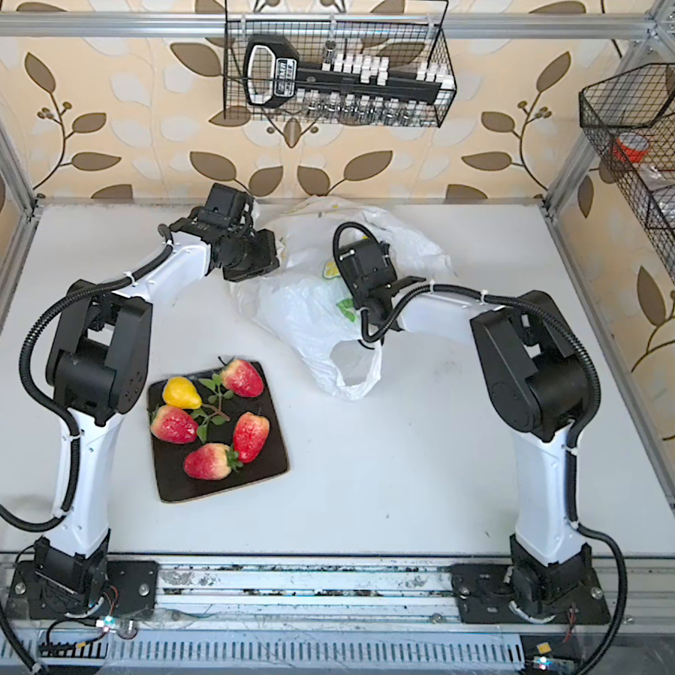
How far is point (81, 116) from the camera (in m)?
1.105
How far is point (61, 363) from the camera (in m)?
0.584
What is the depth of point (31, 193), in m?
1.256
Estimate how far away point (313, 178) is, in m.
1.226
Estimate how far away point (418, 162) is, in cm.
118.9
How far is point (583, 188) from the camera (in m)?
1.184
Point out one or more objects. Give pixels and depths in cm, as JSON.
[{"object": "back wire basket", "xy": [278, 72], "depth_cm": 85.6}]
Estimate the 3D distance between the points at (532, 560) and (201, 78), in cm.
89.5
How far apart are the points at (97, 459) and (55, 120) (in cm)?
74.2
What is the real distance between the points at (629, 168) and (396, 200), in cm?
47.6
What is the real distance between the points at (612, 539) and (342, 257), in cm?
49.4
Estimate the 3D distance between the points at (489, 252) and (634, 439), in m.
0.411
